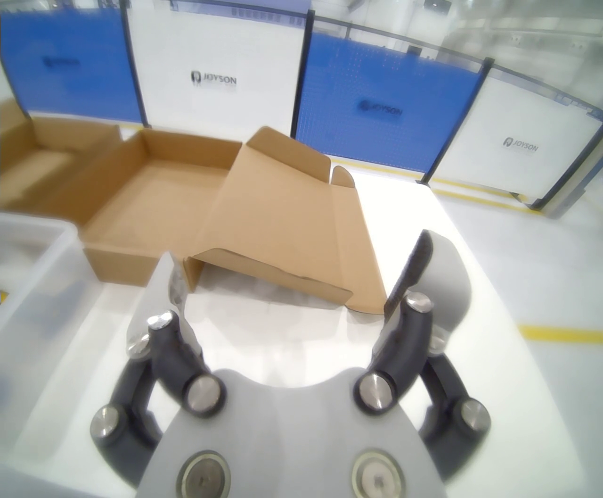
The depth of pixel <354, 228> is 16.7 in.
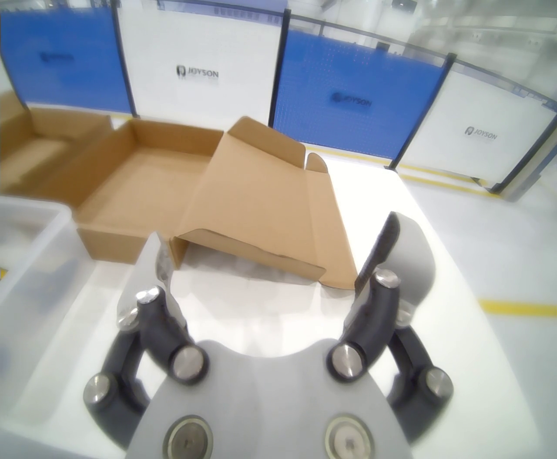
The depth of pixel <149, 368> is 8.1 in.
